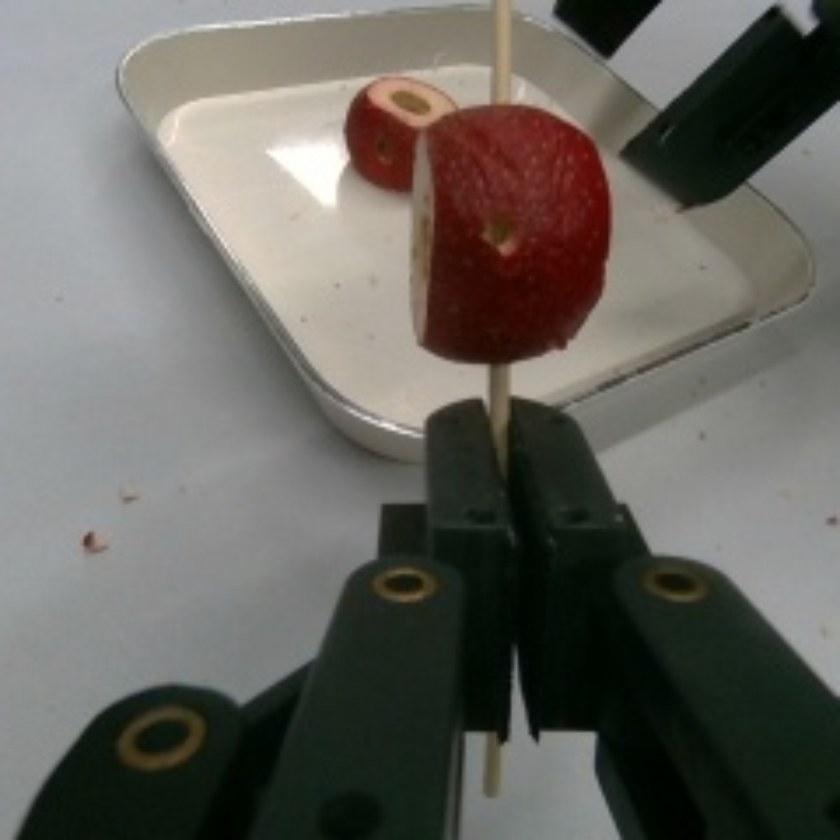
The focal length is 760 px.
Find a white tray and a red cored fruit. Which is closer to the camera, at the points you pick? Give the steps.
White tray: pixel (239, 89), depth ≈ 22.1 cm
Red cored fruit: pixel (512, 201), depth ≈ 7.9 cm
Depths: 7.9 < 22.1
Closer to the camera: red cored fruit
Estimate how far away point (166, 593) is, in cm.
13.0
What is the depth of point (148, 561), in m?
0.13
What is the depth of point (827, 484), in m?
0.18
